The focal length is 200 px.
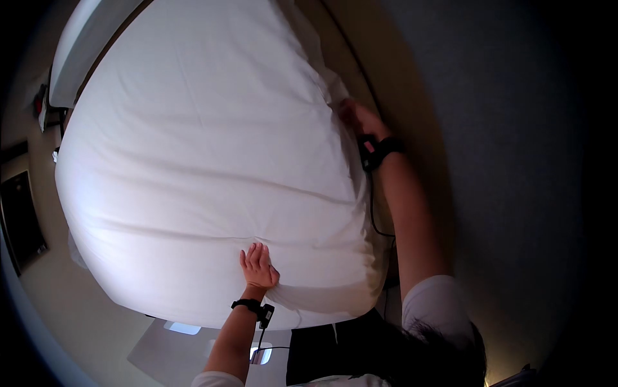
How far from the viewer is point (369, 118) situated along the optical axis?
382mm

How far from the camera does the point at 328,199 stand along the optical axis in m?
0.382

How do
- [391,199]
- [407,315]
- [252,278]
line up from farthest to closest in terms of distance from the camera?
1. [252,278]
2. [391,199]
3. [407,315]

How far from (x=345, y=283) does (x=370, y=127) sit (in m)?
0.369

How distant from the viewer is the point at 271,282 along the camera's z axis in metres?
0.476

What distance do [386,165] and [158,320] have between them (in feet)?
8.194

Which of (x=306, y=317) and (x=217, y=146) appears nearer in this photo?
(x=217, y=146)

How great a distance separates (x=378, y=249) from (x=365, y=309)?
6.92 inches

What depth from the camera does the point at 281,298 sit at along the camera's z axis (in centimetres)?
50.1

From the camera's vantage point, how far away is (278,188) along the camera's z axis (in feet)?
1.291

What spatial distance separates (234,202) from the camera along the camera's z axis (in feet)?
1.387

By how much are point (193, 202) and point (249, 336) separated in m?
0.349

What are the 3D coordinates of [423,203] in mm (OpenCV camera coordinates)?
(223, 22, 294)

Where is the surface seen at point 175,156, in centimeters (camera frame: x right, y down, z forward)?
(-29.1, -8.2, 40.7)

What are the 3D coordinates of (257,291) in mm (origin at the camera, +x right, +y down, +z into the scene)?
(-104, 267, 473)

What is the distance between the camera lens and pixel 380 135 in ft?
1.215

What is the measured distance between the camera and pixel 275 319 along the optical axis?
52.4cm

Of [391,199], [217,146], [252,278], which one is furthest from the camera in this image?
[252,278]

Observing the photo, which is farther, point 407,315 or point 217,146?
point 217,146

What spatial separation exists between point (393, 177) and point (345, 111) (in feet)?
0.656

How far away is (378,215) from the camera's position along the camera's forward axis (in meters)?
0.418

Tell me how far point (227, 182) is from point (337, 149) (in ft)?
0.777
